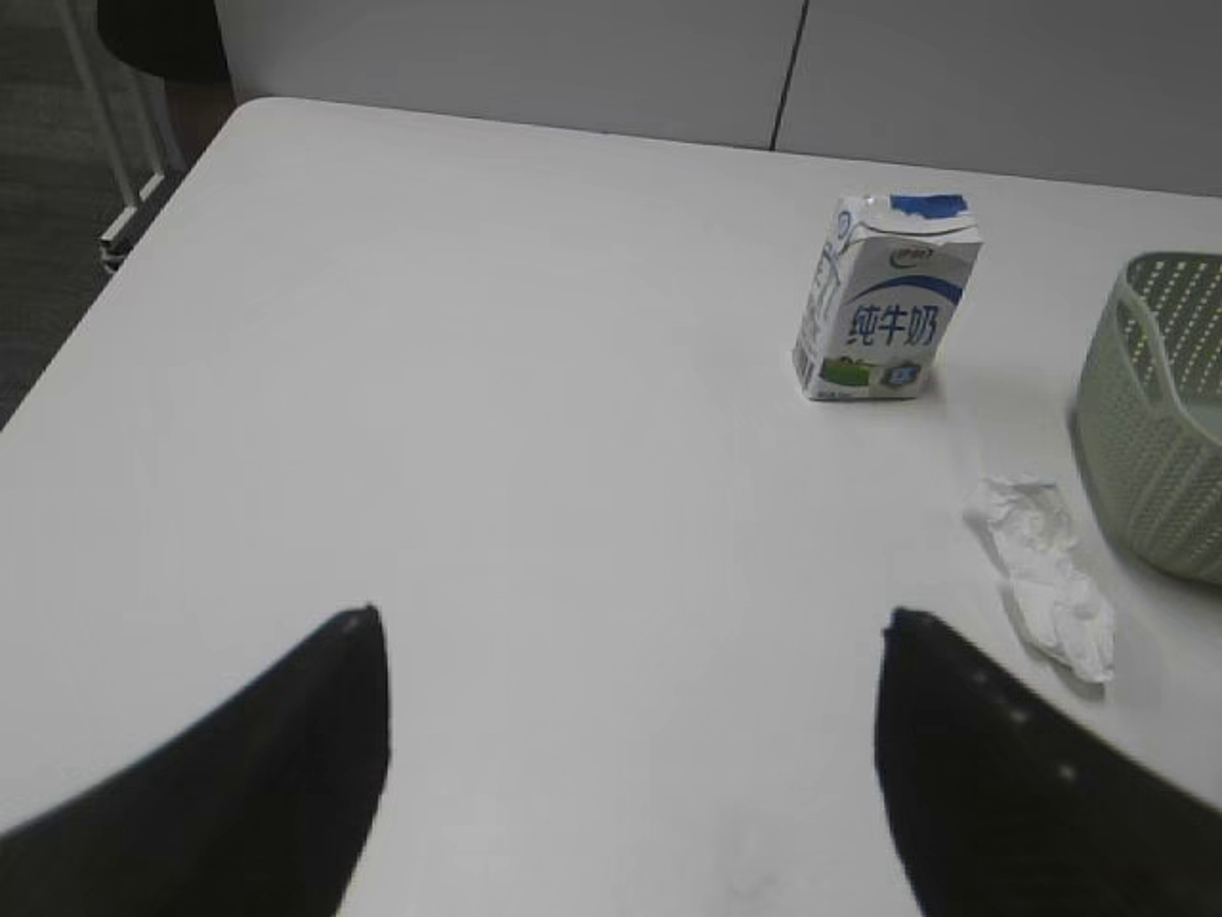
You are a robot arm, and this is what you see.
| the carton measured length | 11.3 cm. |
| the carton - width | 7.2 cm. |
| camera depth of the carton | 45.6 cm. |
